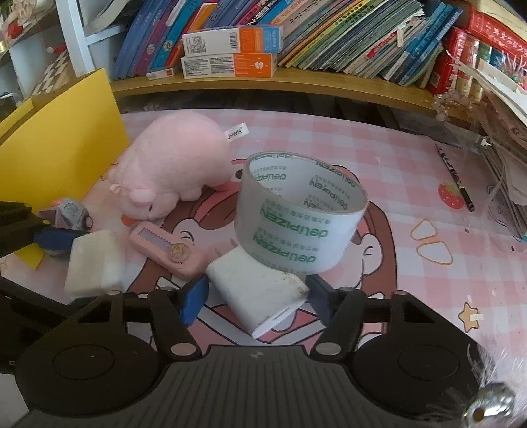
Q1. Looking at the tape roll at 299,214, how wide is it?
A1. About 7.0 cm.

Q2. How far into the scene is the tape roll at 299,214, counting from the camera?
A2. 12.0 cm from the camera.

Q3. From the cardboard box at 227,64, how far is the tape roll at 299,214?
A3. That's roughly 30.2 cm.

